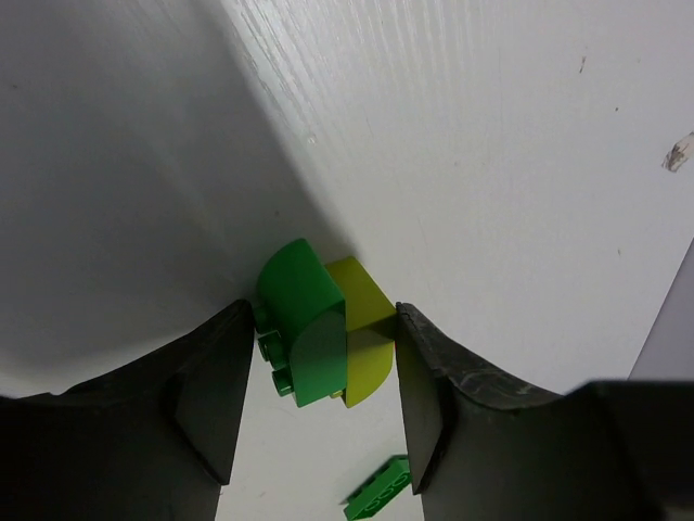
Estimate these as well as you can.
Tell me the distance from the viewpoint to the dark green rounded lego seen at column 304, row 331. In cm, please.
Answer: 12.3 cm
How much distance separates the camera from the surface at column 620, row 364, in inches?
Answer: 17.8 in
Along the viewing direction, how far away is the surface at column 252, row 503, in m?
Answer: 0.255 m
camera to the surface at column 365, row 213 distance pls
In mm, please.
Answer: 151 mm
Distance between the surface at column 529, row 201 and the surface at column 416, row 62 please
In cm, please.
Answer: 9.7 cm
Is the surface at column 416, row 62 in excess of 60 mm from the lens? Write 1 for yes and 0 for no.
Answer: 1
